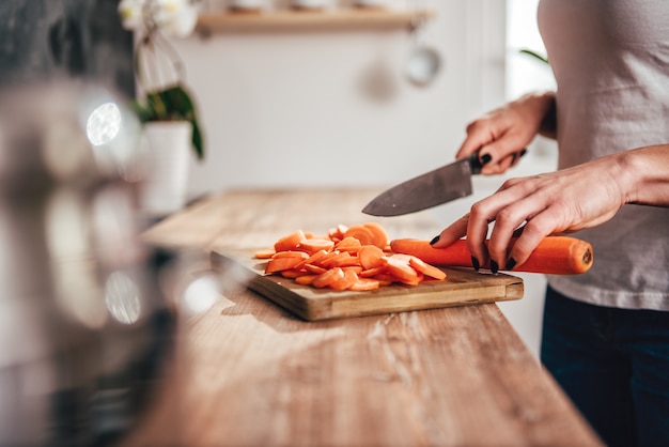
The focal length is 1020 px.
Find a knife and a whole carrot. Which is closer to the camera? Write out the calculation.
Knife: at (428, 189), depth ≈ 109.1 cm
Whole carrot: at (538, 262), depth ≈ 88.8 cm
Depths: 88.8 < 109.1
Closer: whole carrot
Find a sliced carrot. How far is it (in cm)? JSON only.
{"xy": [281, 264], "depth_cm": 94.0}
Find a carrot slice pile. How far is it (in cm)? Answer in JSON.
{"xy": [345, 259], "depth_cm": 91.3}
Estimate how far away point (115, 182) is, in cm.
185.6
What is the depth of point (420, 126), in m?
2.179
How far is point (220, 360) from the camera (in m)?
0.765
